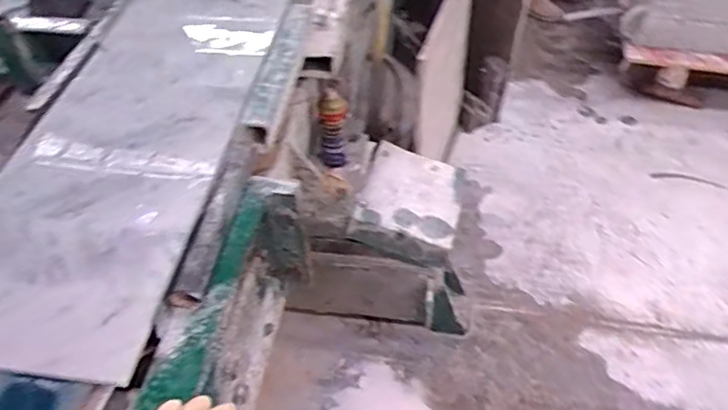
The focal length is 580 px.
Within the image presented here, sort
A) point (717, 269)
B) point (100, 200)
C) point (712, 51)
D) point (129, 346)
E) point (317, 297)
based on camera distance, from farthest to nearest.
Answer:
point (712, 51) → point (717, 269) → point (317, 297) → point (100, 200) → point (129, 346)

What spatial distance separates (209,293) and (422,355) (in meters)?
0.823

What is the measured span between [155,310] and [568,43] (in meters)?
2.061

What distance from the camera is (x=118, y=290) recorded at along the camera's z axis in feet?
2.201

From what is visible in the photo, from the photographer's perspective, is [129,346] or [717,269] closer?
[129,346]

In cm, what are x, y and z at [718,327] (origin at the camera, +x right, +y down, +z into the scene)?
(86.9, 30.1, 144.5)

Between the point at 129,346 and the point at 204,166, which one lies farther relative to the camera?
the point at 204,166

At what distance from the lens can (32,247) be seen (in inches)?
29.10

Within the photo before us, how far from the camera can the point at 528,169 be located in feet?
6.039

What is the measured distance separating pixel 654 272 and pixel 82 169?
4.572 ft

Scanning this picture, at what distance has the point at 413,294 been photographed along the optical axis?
4.364ft

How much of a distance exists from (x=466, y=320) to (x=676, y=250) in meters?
0.625

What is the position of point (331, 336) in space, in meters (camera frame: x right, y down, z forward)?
(-0.080, 0.323, 1.428)

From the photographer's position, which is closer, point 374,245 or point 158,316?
point 158,316

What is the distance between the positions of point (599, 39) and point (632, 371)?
1.353m

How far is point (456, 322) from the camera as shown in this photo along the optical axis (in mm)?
1424

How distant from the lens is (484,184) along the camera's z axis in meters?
1.777

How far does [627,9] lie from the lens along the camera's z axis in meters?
1.995

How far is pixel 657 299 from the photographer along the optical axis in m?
1.497

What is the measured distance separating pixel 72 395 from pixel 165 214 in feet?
0.819

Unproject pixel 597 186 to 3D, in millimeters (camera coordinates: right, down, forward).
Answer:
(711, -55, 1783)

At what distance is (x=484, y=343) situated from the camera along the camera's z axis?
1427 mm

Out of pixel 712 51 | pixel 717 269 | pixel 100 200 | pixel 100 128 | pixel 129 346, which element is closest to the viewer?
pixel 129 346
